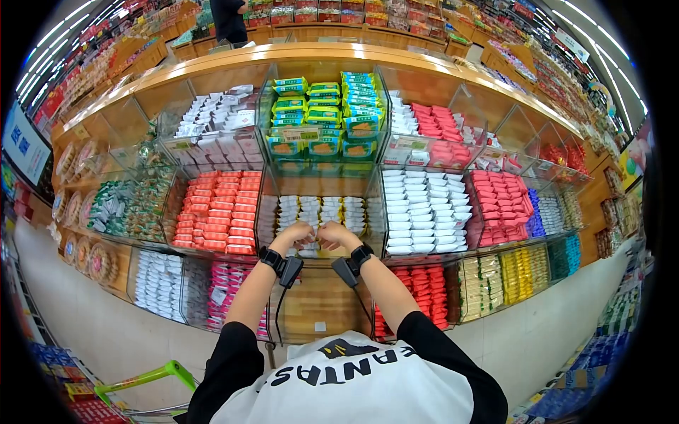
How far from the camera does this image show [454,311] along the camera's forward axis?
0.60 metres

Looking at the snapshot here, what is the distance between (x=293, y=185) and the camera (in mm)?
712

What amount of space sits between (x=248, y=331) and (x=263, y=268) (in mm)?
133

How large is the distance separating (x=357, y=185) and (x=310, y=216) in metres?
0.19

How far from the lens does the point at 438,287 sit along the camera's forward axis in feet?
2.10

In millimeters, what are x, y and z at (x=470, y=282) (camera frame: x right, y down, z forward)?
(491, 280, 595)

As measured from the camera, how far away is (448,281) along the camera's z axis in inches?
25.01

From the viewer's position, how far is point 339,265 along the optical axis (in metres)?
0.46

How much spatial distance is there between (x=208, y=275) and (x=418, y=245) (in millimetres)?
731

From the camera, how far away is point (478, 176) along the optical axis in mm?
541

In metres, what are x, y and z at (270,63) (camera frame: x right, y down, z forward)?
(-0.162, -0.387, 0.501)

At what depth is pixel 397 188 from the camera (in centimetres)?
55.1

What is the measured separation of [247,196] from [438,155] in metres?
0.53

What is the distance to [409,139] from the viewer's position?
47.2 cm

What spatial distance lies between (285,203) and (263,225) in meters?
0.10

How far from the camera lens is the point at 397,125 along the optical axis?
52.6 centimetres

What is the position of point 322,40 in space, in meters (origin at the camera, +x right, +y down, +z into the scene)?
(-0.023, -0.648, 0.696)

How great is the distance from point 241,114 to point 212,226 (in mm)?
284
